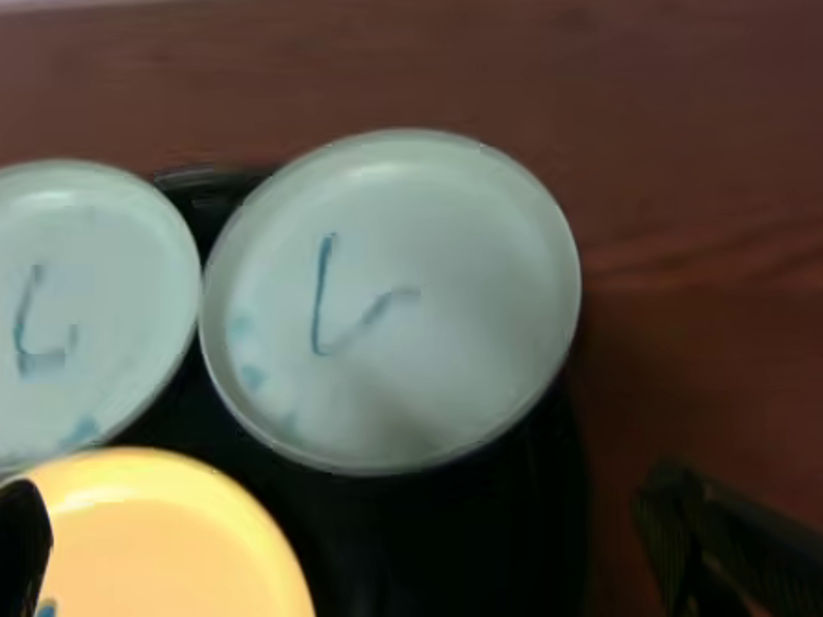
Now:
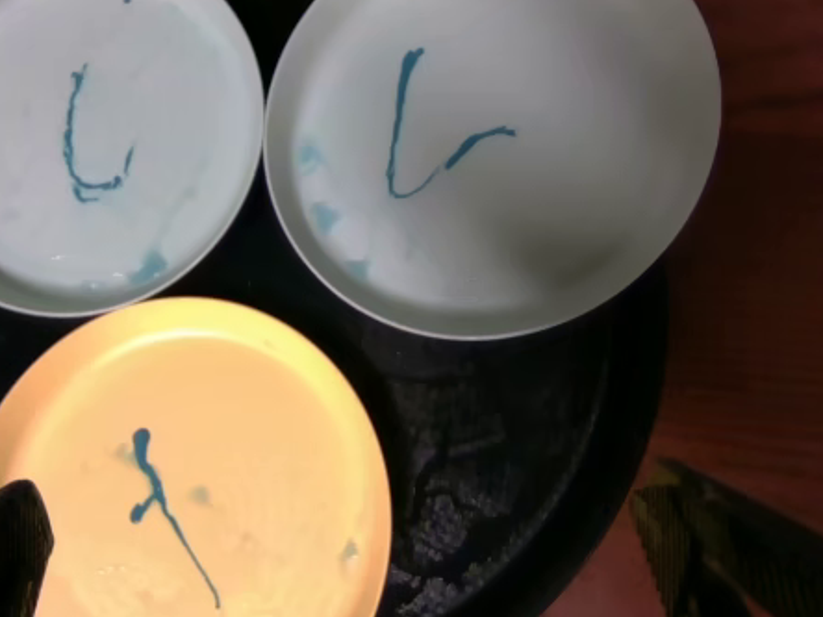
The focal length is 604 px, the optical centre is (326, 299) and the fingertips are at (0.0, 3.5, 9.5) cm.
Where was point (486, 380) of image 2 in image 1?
[415, 523]
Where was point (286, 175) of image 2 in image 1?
[220, 341]
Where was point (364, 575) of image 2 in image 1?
out of view
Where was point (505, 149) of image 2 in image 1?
[412, 308]
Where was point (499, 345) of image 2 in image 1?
[421, 481]
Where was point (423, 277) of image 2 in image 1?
[347, 421]
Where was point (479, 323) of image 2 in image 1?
[399, 459]
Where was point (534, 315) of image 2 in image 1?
[449, 446]
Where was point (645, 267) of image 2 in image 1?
[544, 391]
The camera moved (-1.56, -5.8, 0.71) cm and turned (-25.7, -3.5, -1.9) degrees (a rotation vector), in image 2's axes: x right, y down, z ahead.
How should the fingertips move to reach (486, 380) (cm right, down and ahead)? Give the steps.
Same point in image 1: (415, 523)
Lens distortion: small
Corrected for the turn = (415, 523) rotated by (25.7, 3.5, 1.9) degrees = (444, 246)
Disparity in y = 246 - 380 = -134 px
Pixels from centre = 246 - 299 = -53 px
Depth = (focal length * move down - pixels from centre * move ahead) / disparity = (604 * (-5.8) - (-53) * 0.71) / (-134) = (-3503.2 - (-37.63)) / (-134) = -3465.57 / (-134) = 25.9 cm
Right of the camera = (x - centre x) * depth / focal length = (486 - 326) * 25.9 / 604 = 6.9 cm
Down from the camera = (y - centre y) * depth / focal length = (380 - 299) * 25.9 / 604 = 3.5 cm
Offset = (right, down, depth) - fingertips = (6.9, 3.5, 25.9) - (0.0, 3.5, 9.5) = (6.9, 0.0, 16.4) cm
Between the fingers? no
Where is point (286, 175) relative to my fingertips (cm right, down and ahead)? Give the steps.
Same point in image 1: (220, 341)
Lens distortion: small
Corrected for the turn = (220, 341) rotated by (25.7, 3.5, 1.9) degrees = (255, 56)
Disparity in y = 56 - 175 = -119 px
Pixels from centre = 56 - 299 = -243 px
Depth = (focal length * move down - pixels from centre * move ahead) / disparity = (604 * (-5.8) - (-243) * 0.71) / (-119) = (-3503.2 - (-172.53)) / (-119) = -3330.67 / (-119) = 28.0 cm
Right of the camera = (x - centre x) * depth / focal length = (286 - 326) * 28.0 / 604 = -1.9 cm
Down from the camera = (y - centre y) * depth / focal length = (175 - 299) * 28.0 / 604 = -5.7 cm
Offset = (right, down, depth) - fingertips = (-1.9, -5.7, 28.0) - (0.0, 3.5, 9.5) = (-1.9, -9.2, 18.5) cm
Between the fingers? no
